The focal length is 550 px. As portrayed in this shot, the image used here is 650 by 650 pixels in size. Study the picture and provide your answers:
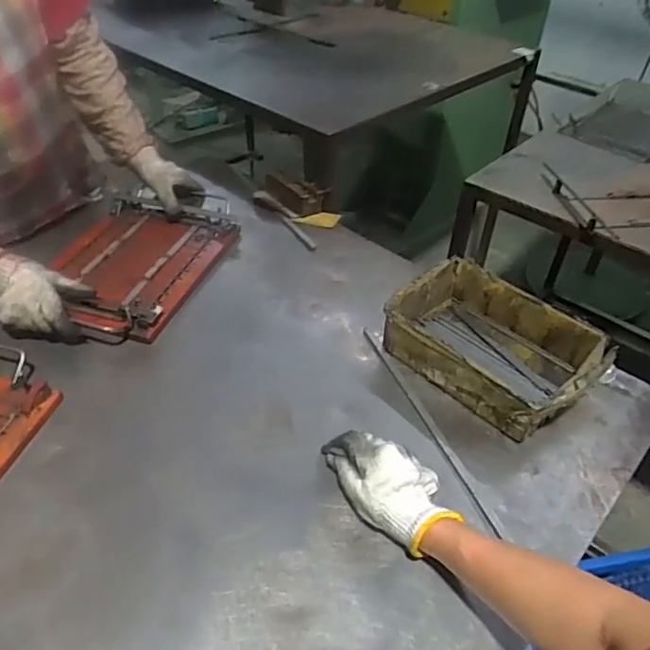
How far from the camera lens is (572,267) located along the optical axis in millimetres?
1964

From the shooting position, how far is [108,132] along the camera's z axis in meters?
0.927

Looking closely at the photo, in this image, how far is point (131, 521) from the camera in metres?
0.566

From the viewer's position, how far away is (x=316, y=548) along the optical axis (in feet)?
1.823

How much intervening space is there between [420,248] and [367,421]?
4.864 ft

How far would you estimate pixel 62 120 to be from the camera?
2.811 feet

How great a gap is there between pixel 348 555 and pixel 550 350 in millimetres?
405

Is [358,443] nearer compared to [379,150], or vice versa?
[358,443]

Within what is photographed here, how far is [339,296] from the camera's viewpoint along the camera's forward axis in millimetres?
837

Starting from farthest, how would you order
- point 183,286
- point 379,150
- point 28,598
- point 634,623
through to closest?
point 379,150, point 183,286, point 28,598, point 634,623

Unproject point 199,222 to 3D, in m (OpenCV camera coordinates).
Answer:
(-0.217, -0.178, 0.955)

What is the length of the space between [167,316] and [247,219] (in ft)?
0.974

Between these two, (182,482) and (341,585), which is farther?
(182,482)

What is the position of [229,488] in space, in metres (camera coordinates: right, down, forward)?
(-0.105, 0.179, 0.601)

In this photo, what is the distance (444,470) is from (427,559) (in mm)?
113

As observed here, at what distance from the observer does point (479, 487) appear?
1.969 ft

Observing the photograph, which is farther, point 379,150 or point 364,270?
point 379,150

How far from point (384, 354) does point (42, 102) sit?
62.6cm

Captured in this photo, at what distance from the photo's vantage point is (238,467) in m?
0.622

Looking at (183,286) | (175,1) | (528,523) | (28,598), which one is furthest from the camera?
(175,1)

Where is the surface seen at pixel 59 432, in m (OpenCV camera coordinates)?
(-0.308, 0.125, 0.639)

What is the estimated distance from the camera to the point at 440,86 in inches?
45.16

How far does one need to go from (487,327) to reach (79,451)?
0.565 meters
